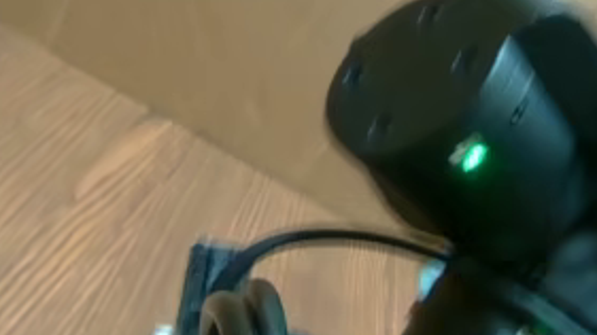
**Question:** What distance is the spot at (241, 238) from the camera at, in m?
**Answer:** 0.788 m

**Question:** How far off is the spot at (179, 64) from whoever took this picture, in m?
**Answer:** 0.885 m

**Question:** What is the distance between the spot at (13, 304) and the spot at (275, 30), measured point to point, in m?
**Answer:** 0.459 m

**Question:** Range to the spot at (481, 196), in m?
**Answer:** 0.186 m

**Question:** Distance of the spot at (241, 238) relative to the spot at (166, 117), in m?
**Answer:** 0.228 m

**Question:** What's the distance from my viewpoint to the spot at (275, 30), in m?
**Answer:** 0.851 m

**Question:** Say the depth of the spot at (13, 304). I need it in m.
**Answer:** 0.546 m

